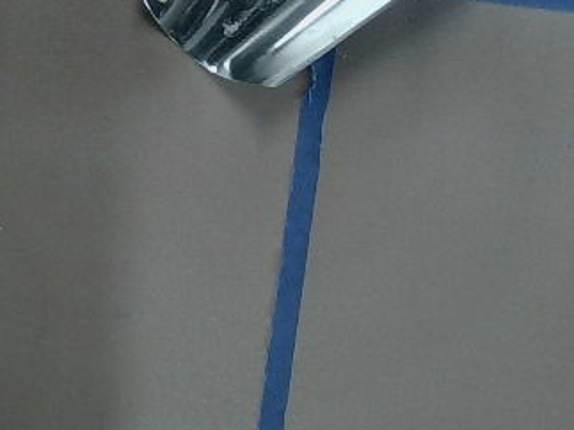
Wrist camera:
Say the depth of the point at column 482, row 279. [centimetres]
About 32 centimetres.
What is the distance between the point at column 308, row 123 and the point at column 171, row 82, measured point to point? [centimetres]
~5 centimetres
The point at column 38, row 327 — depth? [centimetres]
The camera is 31 centimetres from the point at column 38, row 327.
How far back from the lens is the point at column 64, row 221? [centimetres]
It's roughly 31 centimetres from the lens.
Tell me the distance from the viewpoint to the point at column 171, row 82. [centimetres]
30 centimetres from the camera.
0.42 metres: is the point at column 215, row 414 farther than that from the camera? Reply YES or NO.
NO.
